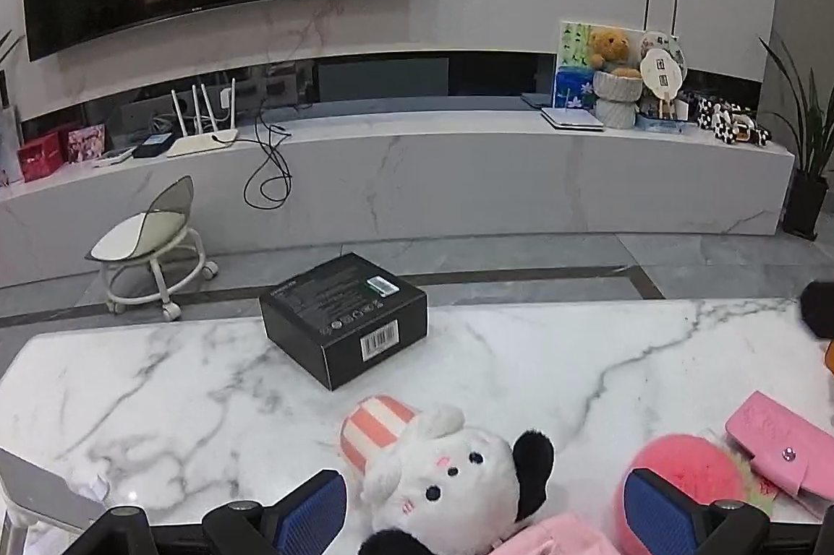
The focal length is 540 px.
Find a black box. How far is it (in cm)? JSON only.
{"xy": [345, 316], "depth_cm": 40.1}
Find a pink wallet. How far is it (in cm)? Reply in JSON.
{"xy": [793, 454], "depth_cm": 32.6}
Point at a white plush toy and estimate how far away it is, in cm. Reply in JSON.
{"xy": [446, 483], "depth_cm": 26.0}
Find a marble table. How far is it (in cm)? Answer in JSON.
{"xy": [160, 403], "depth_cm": 38.0}
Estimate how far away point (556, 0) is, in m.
1.35
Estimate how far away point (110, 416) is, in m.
0.36
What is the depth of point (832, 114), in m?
1.43
